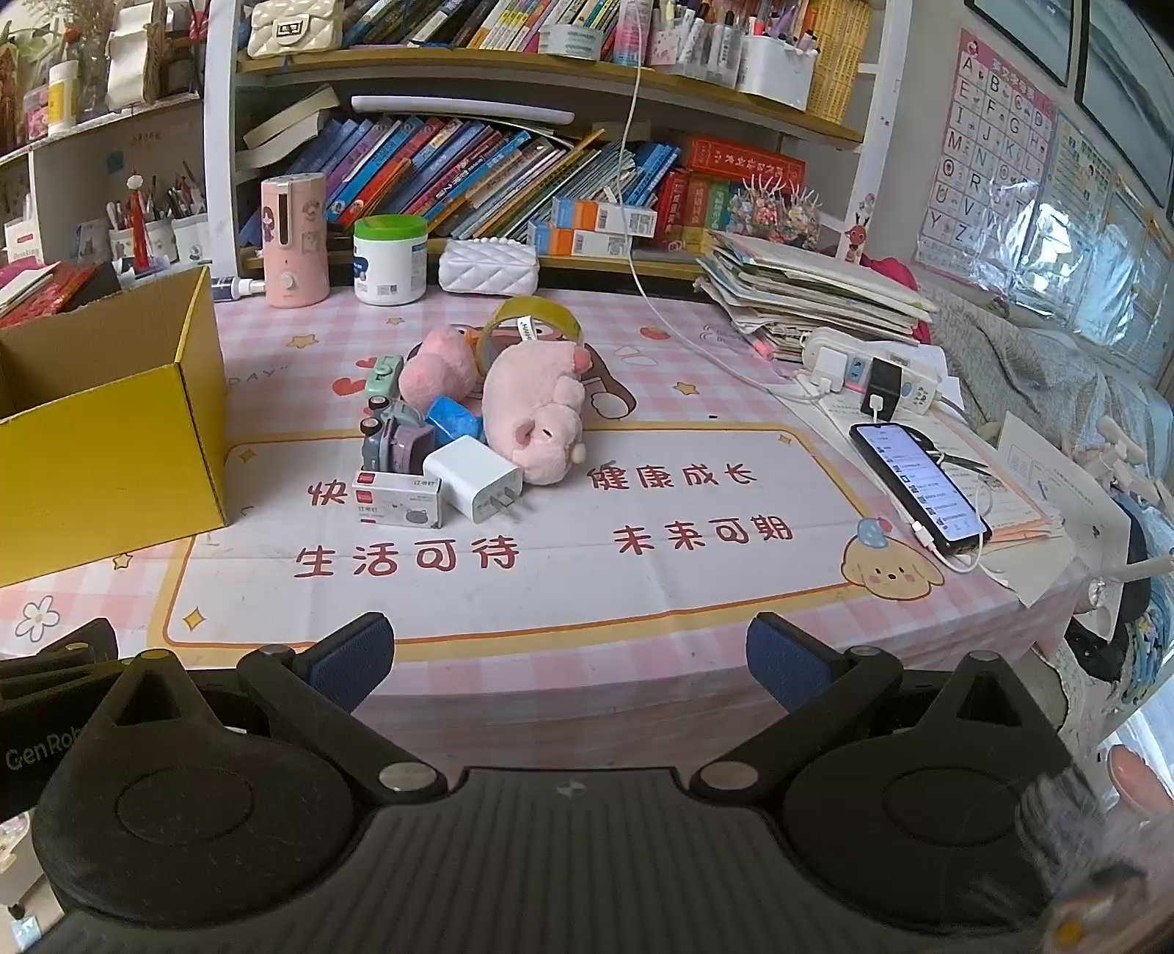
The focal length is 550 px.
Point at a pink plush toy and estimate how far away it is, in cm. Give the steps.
Location: (532, 395)
Edge pixels: (482, 409), (580, 414)
Size in pixels = √((580 - 482)² + (414 - 409)²) = 98 px
Real size ≈ 6.7 cm
Distance from the camera = focal length × real size / size in pixels = 550 × 6.7 / 98 = 37.6 cm
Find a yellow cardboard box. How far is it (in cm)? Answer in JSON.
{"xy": [111, 392], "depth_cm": 21.2}
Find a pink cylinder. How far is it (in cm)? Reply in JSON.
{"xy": [291, 200], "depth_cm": 50.3}
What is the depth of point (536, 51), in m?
0.573
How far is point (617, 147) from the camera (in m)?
0.689
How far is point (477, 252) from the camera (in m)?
0.629
